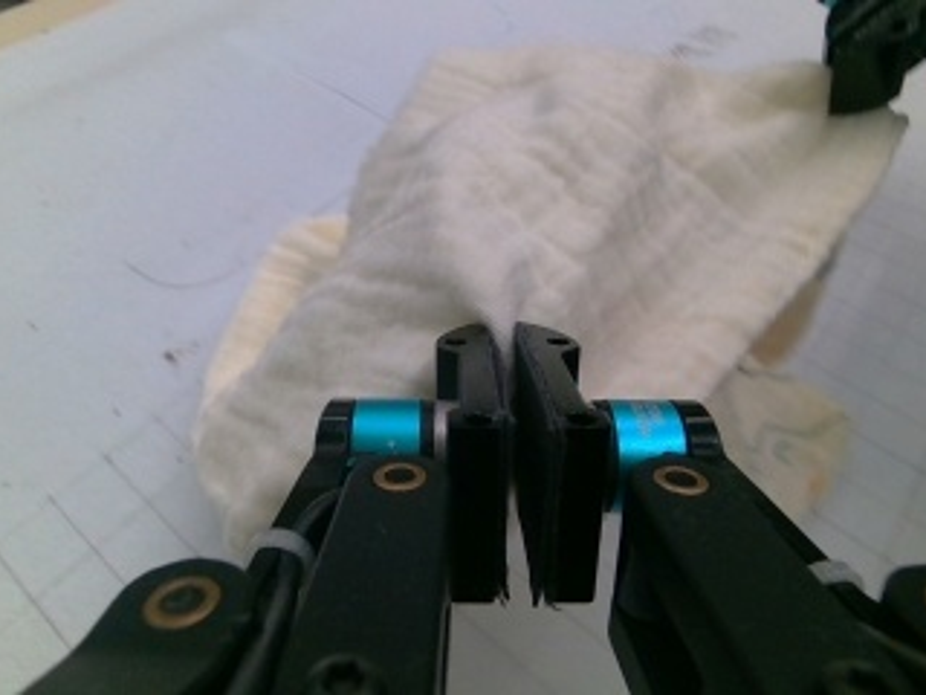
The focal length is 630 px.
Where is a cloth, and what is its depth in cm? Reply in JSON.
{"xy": [609, 195], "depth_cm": 13.2}
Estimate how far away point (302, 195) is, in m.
0.288
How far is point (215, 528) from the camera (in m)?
0.195
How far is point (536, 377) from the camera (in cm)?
8.9
